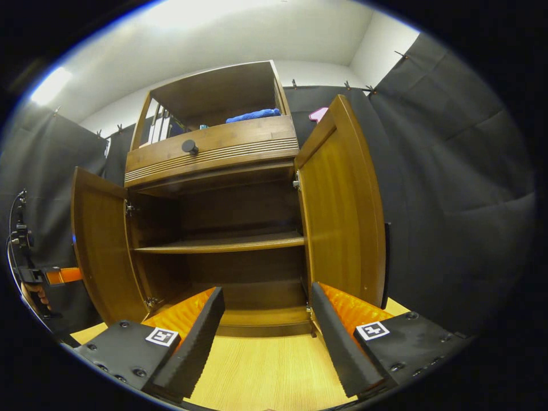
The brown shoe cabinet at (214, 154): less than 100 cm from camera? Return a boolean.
True
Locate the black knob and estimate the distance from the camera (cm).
(190, 146), 43.0 cm
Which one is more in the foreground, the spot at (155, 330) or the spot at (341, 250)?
spot at (155, 330)
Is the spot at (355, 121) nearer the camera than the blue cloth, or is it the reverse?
spot at (355, 121)
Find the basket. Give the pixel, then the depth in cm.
No basket in this image
